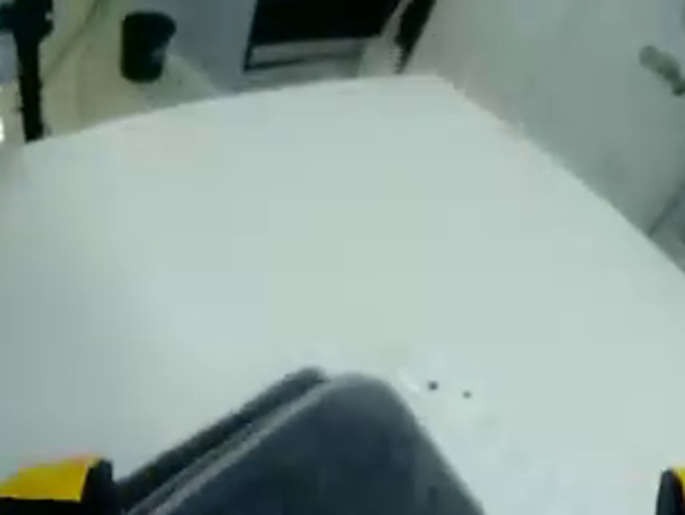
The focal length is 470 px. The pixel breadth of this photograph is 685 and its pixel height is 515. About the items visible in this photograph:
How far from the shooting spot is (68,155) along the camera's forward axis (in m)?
0.48

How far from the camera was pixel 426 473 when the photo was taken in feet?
1.12

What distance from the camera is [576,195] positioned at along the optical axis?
0.78 m

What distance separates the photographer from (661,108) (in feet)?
6.33

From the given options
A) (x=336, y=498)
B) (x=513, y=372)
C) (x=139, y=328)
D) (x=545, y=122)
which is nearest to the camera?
(x=336, y=498)

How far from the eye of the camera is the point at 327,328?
0.43 meters

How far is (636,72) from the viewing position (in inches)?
76.73

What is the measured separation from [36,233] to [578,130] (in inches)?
100.83

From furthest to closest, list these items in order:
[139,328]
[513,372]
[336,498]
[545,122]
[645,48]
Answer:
1. [545,122]
2. [645,48]
3. [513,372]
4. [139,328]
5. [336,498]

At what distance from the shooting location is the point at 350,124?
0.70 meters

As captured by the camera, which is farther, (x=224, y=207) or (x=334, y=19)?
(x=334, y=19)

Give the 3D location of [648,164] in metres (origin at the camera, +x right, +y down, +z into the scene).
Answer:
(1.589, -0.489, 2.090)

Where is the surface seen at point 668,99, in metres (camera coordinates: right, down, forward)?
(1.615, -0.796, 1.882)

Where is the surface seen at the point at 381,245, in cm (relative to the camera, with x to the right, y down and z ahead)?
(4.4, -1.4, 52.8)

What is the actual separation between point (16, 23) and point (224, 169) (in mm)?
357

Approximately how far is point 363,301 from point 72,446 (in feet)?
0.97

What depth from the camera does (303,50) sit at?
2.23 metres

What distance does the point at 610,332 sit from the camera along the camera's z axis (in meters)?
0.54

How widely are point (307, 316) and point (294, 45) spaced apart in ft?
6.76

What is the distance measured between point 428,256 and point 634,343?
0.31 meters

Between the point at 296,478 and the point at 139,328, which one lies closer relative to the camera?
the point at 296,478

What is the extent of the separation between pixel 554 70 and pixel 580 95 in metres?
0.20

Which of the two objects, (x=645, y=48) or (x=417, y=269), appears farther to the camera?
(x=645, y=48)
